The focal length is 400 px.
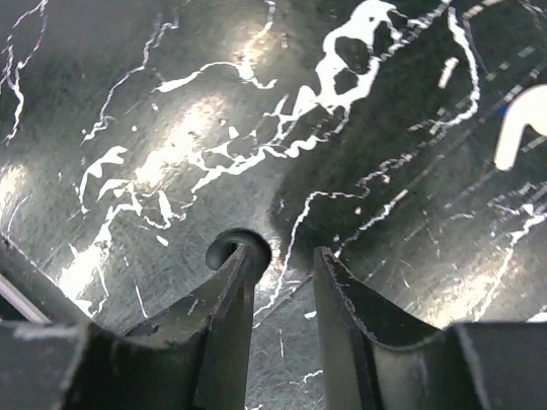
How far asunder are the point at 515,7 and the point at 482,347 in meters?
0.148

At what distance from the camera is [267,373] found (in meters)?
0.193

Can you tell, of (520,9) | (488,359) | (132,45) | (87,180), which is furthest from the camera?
(87,180)

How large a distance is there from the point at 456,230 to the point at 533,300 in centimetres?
4.2

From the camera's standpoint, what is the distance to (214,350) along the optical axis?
6.9 cm

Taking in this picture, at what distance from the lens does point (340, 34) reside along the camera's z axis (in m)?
0.150

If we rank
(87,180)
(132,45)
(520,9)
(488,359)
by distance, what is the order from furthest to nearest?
(87,180) → (132,45) → (520,9) → (488,359)

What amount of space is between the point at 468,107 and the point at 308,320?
11.2 centimetres

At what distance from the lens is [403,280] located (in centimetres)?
16.7

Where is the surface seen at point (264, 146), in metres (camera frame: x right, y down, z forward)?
(-0.004, -0.025, 0.167)

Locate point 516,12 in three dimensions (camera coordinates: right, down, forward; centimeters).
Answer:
(8.5, -6.8, 13.5)

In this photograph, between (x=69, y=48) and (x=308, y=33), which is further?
(x=69, y=48)

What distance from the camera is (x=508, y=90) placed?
0.141 meters

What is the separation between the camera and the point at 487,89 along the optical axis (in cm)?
14.3

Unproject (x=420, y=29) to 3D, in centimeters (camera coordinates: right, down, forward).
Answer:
(5.4, -6.5, 14.3)

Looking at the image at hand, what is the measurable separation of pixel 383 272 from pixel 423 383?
0.136m

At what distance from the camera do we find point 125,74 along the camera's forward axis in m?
0.174

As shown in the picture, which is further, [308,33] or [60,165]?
[60,165]

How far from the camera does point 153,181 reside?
0.599 ft

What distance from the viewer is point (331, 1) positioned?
148 millimetres

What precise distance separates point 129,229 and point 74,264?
3.9 centimetres

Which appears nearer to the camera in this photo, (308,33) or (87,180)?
(308,33)

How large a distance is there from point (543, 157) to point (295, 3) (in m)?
0.110
